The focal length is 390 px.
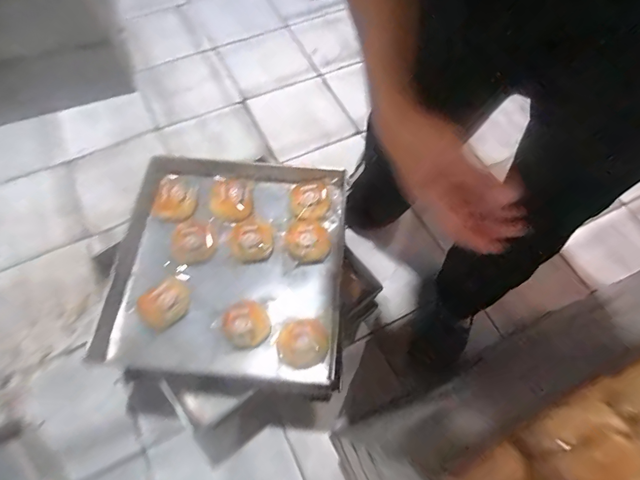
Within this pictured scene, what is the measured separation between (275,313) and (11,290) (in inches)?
30.16

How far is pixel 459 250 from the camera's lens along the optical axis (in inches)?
40.02

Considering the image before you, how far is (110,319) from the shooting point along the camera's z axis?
75.4cm

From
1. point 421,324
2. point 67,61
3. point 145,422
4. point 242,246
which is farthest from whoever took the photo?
point 67,61

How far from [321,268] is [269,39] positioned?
1157 mm

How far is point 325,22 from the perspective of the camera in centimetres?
157.5

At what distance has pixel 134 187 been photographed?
123.6 centimetres

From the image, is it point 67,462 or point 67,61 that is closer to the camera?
point 67,462

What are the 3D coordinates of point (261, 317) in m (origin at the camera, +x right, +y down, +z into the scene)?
(-0.115, 0.153, 0.773)

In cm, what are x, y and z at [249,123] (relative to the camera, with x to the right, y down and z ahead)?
(-24.5, -40.6, 137.0)

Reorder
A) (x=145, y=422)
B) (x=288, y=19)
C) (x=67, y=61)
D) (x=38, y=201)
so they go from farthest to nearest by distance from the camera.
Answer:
(x=288, y=19) > (x=67, y=61) > (x=38, y=201) > (x=145, y=422)

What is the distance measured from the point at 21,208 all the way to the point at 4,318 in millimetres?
355

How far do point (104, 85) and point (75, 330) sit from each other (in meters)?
0.934

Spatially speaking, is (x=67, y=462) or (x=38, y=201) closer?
(x=67, y=462)

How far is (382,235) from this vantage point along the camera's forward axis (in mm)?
1131

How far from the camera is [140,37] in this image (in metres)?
1.534

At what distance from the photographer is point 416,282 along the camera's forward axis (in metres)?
1.089

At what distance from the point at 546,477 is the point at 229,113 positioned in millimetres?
1344

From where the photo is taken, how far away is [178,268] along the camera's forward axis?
83.2cm

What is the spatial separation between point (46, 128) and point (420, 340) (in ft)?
4.538

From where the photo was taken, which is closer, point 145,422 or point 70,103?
point 145,422

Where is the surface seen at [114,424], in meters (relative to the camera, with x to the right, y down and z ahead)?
(-0.490, 0.439, 0.937)

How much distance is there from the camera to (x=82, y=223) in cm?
116.5
